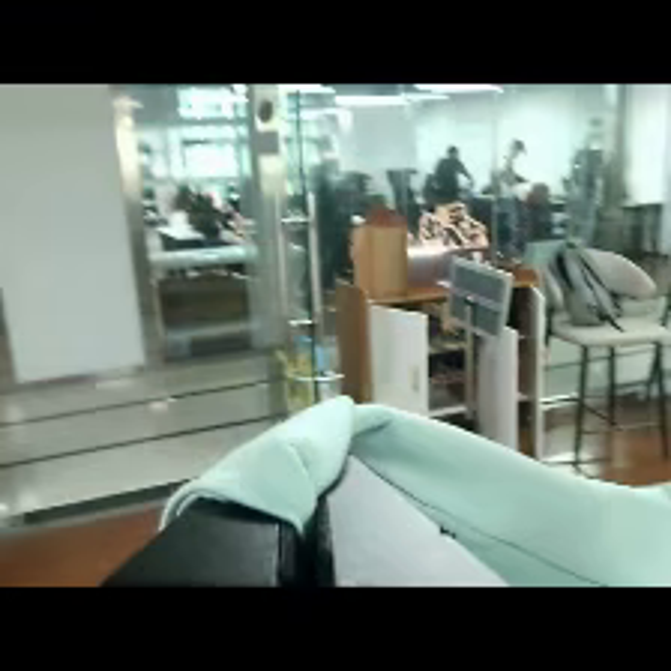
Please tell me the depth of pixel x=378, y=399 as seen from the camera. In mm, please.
2502 mm
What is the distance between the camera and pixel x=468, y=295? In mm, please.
2095 mm
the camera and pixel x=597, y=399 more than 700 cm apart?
no
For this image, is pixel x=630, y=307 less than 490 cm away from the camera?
yes
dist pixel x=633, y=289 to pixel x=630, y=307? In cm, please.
11.9 cm
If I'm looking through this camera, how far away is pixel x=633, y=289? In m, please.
2.880 m
